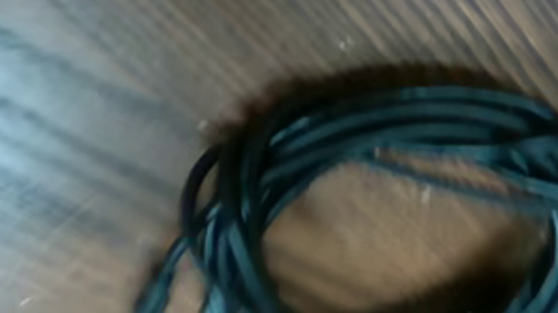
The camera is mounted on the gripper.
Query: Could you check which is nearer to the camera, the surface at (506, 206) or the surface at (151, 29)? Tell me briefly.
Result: The closer one is the surface at (151, 29).
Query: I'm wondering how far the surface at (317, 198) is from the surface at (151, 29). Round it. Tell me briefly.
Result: Best guess: 7 centimetres.
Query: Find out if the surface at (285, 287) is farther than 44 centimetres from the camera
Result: no
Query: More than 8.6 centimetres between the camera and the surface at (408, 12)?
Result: yes
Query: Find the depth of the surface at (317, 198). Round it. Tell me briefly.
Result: That's 18 centimetres.
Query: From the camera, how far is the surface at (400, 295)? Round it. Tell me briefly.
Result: 20 centimetres or so.
